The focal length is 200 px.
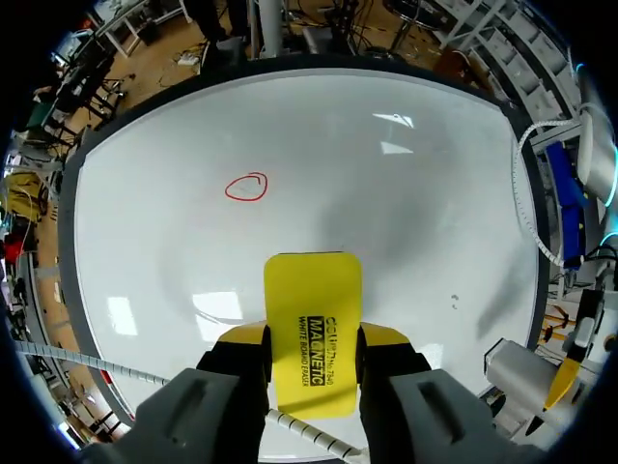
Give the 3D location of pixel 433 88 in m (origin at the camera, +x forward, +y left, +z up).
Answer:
(0.211, -0.184, 0.228)

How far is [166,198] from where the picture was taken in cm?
18.4

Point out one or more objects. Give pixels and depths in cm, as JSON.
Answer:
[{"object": "yellow eraser", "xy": [311, 301], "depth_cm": 9.0}]

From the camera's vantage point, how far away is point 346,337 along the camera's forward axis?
88 mm

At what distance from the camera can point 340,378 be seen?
8.6cm

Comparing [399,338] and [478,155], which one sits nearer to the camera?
[399,338]

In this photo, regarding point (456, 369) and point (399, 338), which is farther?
point (456, 369)

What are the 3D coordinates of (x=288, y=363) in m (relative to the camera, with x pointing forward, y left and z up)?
(0.087, 0.013, -0.064)

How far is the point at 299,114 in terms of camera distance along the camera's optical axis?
19.6 centimetres

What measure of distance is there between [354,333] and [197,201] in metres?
0.191

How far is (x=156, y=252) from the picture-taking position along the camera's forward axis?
181 mm

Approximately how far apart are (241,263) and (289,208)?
0.070 m

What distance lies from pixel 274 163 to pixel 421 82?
25.8 cm

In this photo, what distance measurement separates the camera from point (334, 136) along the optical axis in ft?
0.647

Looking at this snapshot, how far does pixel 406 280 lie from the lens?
0.197m

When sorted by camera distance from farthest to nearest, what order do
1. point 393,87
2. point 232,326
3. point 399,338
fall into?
point 393,87, point 232,326, point 399,338

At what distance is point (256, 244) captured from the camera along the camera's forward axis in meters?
0.189

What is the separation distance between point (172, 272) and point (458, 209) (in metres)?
0.342
